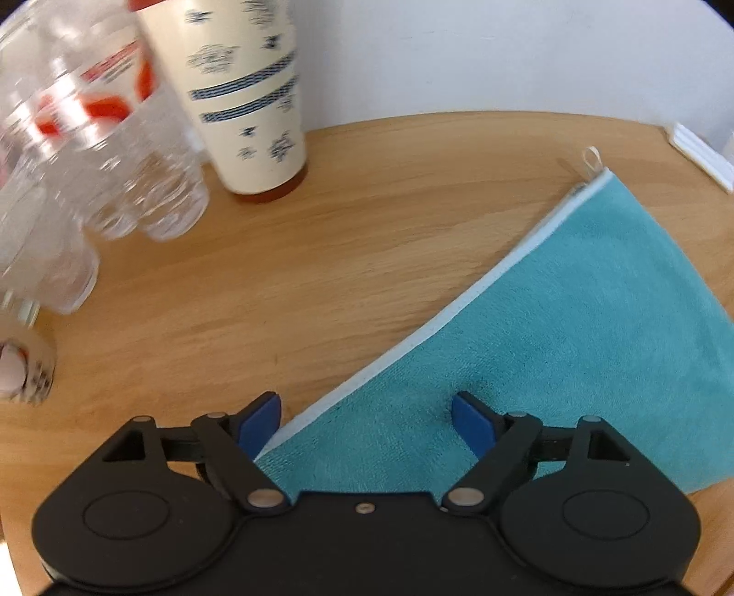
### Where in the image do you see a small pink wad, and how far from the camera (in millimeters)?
no small pink wad visible

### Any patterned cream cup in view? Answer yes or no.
yes

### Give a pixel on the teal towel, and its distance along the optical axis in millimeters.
(573, 330), 217 mm

